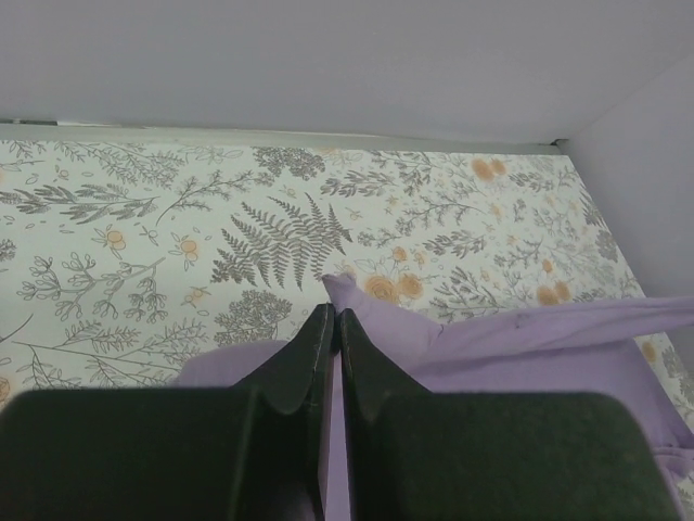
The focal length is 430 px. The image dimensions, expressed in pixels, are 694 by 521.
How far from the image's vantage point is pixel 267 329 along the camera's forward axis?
0.368 meters

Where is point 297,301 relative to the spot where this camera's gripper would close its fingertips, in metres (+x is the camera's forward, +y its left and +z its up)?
(0.243, 0.036, -0.016)

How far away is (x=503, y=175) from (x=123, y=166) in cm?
51.2

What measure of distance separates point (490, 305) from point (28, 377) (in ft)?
1.473

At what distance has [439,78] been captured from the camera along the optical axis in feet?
1.623

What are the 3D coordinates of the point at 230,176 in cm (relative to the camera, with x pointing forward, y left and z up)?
(41.5, 10.6, 8.6)

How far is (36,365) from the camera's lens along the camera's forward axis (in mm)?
283

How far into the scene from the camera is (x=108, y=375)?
30.0 cm

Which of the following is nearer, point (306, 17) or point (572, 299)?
point (306, 17)

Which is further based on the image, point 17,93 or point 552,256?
point 552,256

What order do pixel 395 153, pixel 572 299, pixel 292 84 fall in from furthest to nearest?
pixel 572 299 → pixel 395 153 → pixel 292 84

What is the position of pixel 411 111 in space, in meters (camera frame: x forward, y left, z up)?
(0.536, -0.092, 0.193)

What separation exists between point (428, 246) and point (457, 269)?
0.044m

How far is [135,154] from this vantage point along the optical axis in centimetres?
37.9

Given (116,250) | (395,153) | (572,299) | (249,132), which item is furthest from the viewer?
(572,299)

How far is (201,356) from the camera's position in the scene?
0.333 metres

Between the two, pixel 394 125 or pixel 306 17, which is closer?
pixel 306 17

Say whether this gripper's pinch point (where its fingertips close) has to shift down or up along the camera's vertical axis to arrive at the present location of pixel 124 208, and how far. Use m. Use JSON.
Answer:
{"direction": "up", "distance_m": 0.065}

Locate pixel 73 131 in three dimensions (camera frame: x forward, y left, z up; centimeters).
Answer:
(37.0, 23.4, 11.7)

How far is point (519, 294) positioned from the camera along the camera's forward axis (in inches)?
21.16

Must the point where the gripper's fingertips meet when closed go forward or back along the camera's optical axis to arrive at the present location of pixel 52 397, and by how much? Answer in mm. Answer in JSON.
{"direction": "back", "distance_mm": 116}

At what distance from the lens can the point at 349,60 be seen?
16.65 inches

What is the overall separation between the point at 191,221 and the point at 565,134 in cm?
68.9

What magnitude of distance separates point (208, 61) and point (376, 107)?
0.693ft

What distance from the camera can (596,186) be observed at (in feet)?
2.468

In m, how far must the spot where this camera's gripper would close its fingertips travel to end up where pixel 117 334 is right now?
0.233

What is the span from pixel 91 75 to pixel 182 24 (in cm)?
8.9
